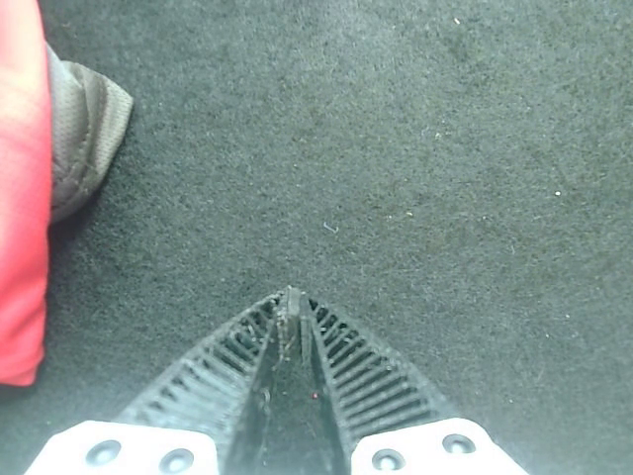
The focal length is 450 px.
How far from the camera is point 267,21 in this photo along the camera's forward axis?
0.156 m

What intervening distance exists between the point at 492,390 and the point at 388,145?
0.086 meters

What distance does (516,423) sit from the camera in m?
0.145

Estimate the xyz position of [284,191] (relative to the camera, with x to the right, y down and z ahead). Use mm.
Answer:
(-9, -14, 155)

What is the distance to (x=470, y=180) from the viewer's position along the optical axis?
14.9 centimetres

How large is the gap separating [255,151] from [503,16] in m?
0.096

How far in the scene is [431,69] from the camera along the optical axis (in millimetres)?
150

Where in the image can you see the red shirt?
[22, 189]

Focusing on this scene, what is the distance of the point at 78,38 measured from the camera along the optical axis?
0.161 m

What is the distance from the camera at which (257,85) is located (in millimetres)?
154

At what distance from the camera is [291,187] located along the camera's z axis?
0.155 metres

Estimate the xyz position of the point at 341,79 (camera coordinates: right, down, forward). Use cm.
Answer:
(1.0, -5.1, 15.2)

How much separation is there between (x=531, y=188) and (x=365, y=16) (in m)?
0.080

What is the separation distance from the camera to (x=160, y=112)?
0.523ft

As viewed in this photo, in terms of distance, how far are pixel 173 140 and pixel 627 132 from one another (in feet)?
0.505
